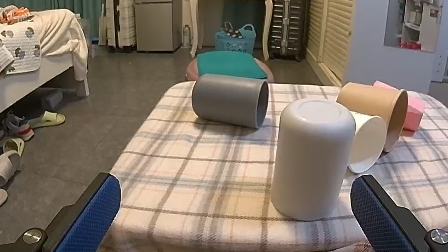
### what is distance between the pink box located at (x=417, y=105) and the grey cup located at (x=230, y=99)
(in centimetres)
My estimate is 29.5 cm.

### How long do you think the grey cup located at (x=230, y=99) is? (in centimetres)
11.7 cm or so.

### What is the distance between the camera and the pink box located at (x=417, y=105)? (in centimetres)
Looks like 38.2 cm.

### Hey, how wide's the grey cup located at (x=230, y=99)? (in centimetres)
Somewhere near 6.6 cm.

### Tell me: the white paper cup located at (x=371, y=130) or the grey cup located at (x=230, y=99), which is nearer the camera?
The white paper cup is in front.

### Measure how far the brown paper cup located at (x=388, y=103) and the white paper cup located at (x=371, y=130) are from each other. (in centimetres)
It's about 4.9 cm.

